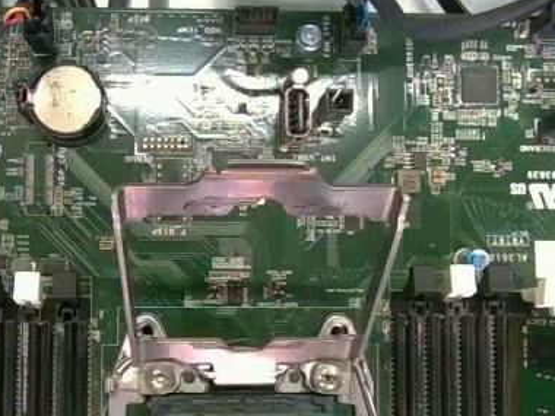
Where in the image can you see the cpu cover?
[260,183]

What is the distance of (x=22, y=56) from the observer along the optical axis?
168 mm

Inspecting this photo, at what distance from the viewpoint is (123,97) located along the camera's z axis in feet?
0.558

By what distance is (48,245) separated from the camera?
0.527 ft

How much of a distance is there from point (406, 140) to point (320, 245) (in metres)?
0.041

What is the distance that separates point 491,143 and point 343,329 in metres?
0.072

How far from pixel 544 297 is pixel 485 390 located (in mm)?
32

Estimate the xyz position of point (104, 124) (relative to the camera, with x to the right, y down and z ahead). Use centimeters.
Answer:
(-5.1, -2.4, 16.8)

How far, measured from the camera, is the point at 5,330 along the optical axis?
0.152 meters

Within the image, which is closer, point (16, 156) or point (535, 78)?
point (16, 156)

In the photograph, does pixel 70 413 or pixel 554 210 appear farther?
pixel 554 210

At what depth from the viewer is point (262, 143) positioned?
17.4 centimetres

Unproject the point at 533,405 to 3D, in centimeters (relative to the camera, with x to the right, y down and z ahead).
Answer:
(6.9, 5.4, 16.0)

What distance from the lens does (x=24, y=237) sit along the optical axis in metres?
0.160

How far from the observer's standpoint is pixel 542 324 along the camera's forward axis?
0.161 m

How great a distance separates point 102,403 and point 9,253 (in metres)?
0.051

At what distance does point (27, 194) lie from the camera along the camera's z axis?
16.2 centimetres

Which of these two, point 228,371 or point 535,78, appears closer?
point 228,371
